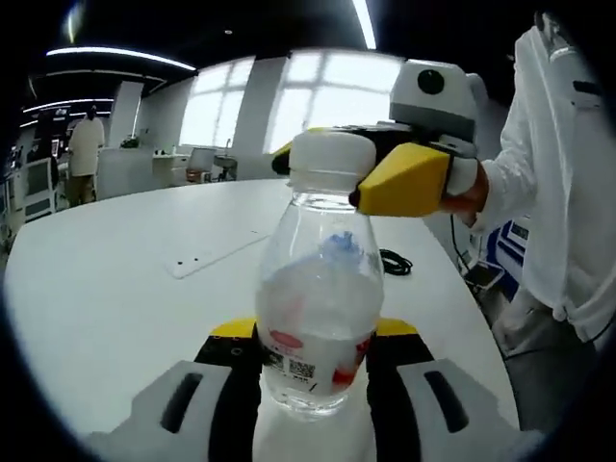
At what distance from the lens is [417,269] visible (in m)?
0.497

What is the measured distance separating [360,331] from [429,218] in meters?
2.598

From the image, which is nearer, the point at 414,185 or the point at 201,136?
the point at 414,185

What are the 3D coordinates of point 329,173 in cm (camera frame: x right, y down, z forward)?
(0.5, -1.9, 6.6)

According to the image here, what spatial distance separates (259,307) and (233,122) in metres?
3.594

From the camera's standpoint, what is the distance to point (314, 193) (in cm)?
7.1

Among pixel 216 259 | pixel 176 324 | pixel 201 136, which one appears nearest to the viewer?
pixel 176 324

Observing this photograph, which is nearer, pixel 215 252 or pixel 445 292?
pixel 215 252

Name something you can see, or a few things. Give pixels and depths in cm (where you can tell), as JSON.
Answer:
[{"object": "white shirt", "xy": [568, 192]}, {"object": "white table", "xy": [115, 269]}, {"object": "clear plastic bottle", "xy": [318, 289]}, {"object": "white cap", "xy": [332, 164], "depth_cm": 6.5}, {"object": "black cable", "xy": [395, 262]}]

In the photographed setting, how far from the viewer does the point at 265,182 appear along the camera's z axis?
1.342 m

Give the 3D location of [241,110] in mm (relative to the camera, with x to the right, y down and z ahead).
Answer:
(-1185, -1939, 2753)

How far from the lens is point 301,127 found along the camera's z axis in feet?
8.322

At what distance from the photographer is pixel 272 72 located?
7.946ft

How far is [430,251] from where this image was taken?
673 millimetres

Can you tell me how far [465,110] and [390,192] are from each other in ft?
0.390

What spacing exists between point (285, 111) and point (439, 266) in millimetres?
2816

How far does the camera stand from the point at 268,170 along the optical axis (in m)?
2.841

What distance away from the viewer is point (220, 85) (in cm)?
280.3
